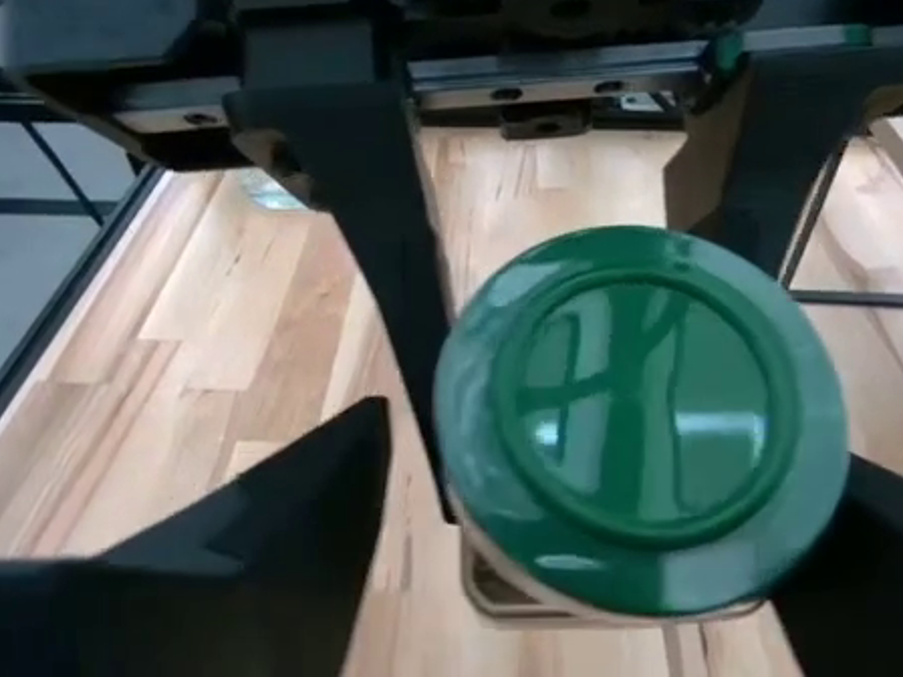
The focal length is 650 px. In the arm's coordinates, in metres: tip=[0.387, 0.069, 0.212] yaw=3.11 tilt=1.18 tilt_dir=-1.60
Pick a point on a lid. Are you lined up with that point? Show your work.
Lid: pixel (637, 377)
Going straight down, the gripper lands at: (562, 431)
Offset right in the image ≈ 0.006 m
Offset up in the image ≈ -0.019 m (measured parallel to the ground, though from here the point appears above the landing spot)
Image right, in the arm's axes = (cos(yaw), sin(yaw)) = (cos(3.11), sin(3.11)) = (-1.000, 0.032)
Image up, in the arm's axes = (-sin(yaw), cos(yaw)) = (-0.032, -1.000)
Move = offset right · image right + offset up · image up = 0.006 · (-1.000, 0.032) + (-0.019) · (-0.032, -1.000) = (-0.005, 0.019) m
New position = tip + move = (0.387, 0.069) + (-0.005, 0.019) = (0.382, 0.088) m
Distance to move = √((-0.005)² + 0.019²) = 0.01965 m
Lined up (within 0.02 m)? 0.01965 < 0.02, so yes
